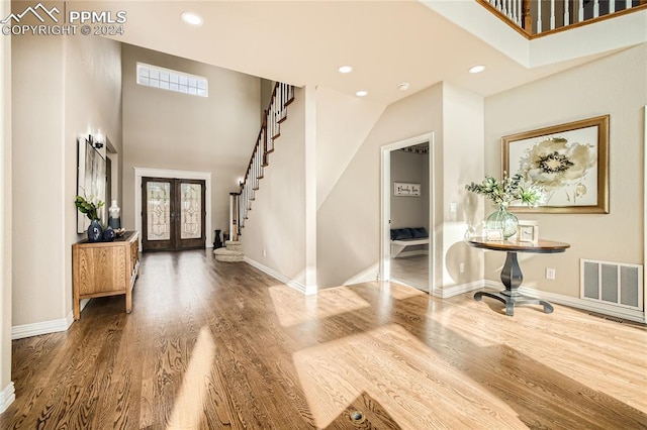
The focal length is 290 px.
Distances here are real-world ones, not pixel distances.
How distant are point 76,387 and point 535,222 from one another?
15.1 ft

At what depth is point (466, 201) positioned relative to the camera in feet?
12.7

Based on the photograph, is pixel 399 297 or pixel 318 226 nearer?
pixel 399 297

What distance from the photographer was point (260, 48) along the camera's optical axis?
2.86m

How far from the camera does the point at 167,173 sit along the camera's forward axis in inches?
313

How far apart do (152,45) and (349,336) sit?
3329mm

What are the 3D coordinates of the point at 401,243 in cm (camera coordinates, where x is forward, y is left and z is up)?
(668, -181, -67)

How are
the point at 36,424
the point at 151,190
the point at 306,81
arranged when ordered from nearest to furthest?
the point at 36,424 → the point at 306,81 → the point at 151,190

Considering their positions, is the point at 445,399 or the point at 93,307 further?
the point at 93,307

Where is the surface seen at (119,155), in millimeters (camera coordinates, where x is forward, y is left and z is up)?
(6832, 4821, 1400)

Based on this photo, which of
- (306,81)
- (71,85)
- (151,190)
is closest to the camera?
(71,85)

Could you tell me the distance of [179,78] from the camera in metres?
8.23

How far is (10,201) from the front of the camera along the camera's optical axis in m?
1.69

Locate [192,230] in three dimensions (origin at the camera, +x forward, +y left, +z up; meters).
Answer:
(8.33, 3.78, -0.45)

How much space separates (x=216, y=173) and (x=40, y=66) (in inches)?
243

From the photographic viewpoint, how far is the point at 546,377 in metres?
1.92

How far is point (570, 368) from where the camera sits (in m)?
2.01

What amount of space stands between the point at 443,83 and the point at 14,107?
4281 mm

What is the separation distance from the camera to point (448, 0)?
2.40 metres

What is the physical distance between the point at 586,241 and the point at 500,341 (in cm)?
177

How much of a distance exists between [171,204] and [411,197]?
6639 mm

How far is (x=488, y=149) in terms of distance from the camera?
13.2ft

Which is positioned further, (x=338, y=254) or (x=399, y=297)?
(x=338, y=254)
